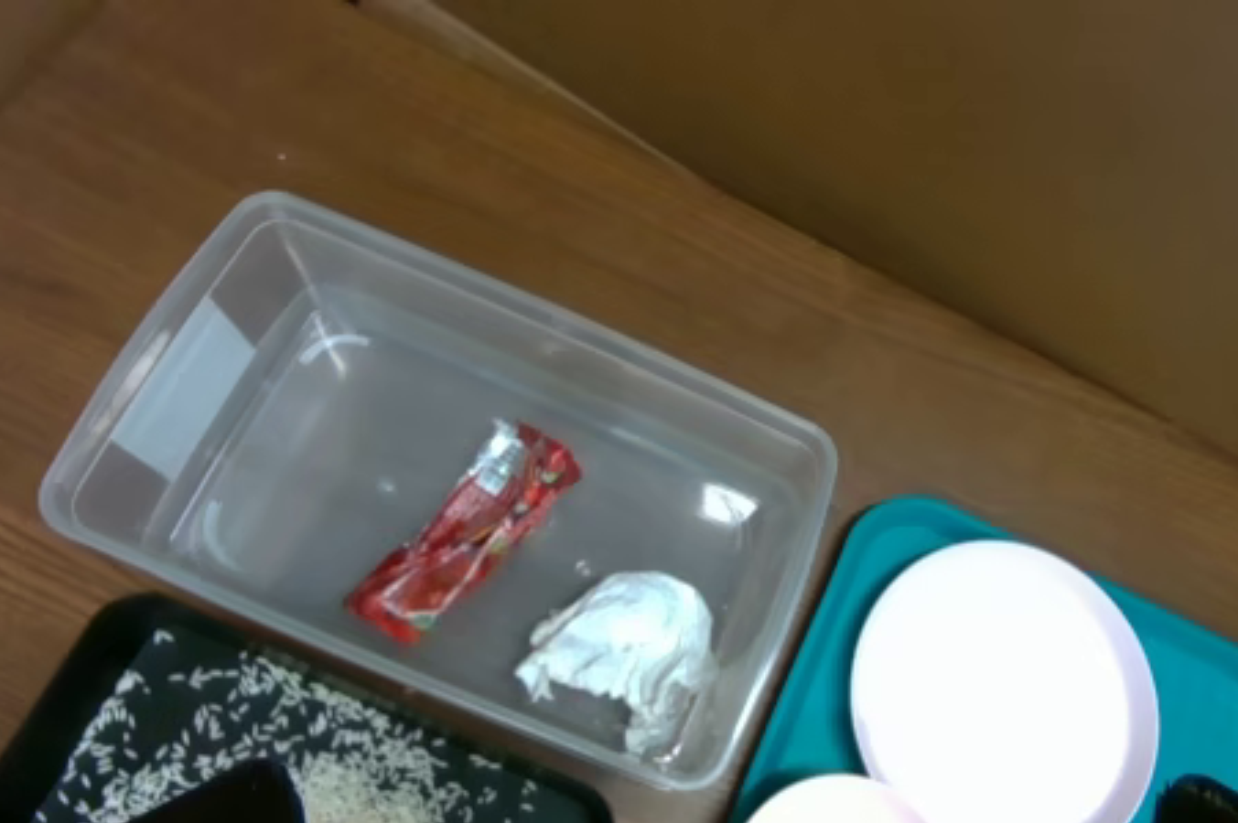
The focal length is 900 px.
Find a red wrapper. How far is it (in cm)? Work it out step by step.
Location: (522, 470)
Opposite edges: (385, 631), (548, 438)
Span in the image = sqrt((548 - 385)^2 + (631 - 438)^2) = 253 px
Real span ≈ 13.1 cm
Distance = focal length * real span / span in the image = 900 * 13.1 / 253 = 46.6 cm
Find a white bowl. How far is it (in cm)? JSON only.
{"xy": [1006, 711], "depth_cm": 52.2}
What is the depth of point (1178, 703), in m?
0.547
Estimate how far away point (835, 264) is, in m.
0.596
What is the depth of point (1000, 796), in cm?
50.7
